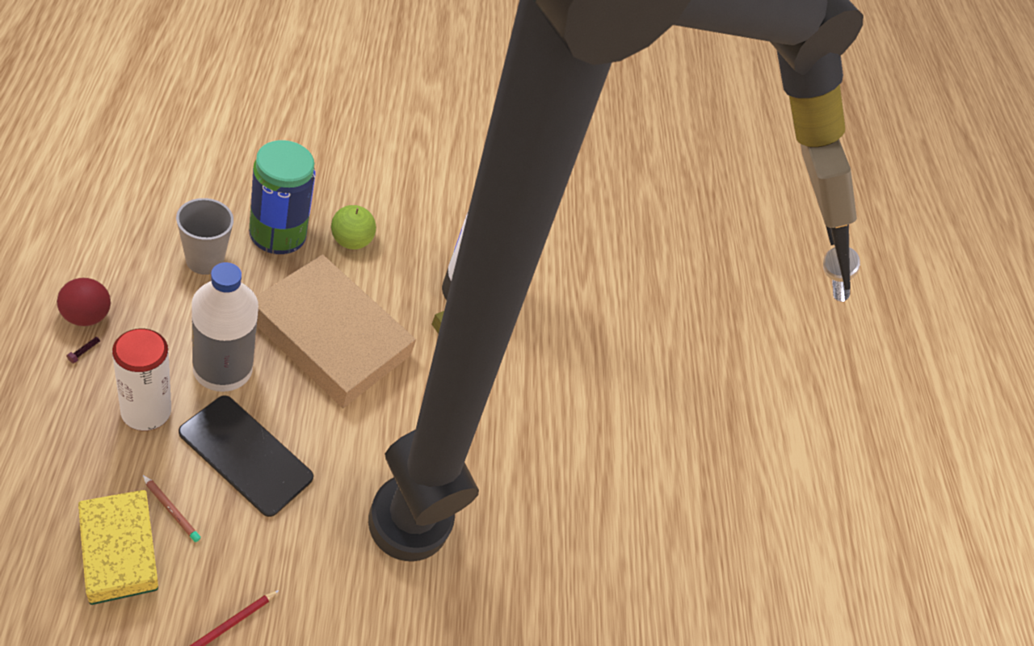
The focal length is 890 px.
1. Need depth of the point at <360, 157> from the camera. Give it in millimetres.
1330
2. Of the two, the can near <142, 378> and the box near <332, 329>, which is closest to the camera?
can
3. distance from camera to the bolt near <836, 274>, in millimetres?
971
